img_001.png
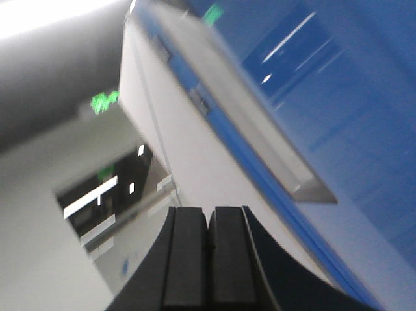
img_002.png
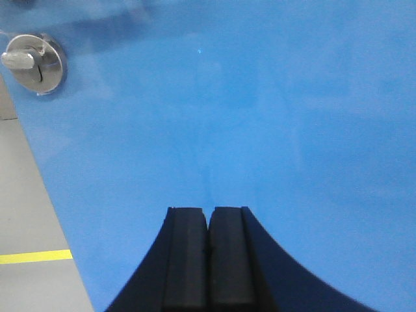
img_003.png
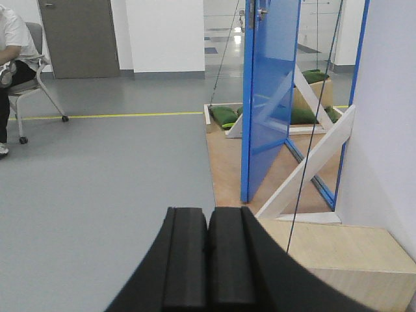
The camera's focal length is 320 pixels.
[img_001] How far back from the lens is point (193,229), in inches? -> 3.8 in
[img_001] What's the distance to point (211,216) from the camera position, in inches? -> 4.2 in
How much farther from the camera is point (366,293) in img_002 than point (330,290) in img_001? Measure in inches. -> 15.3 in
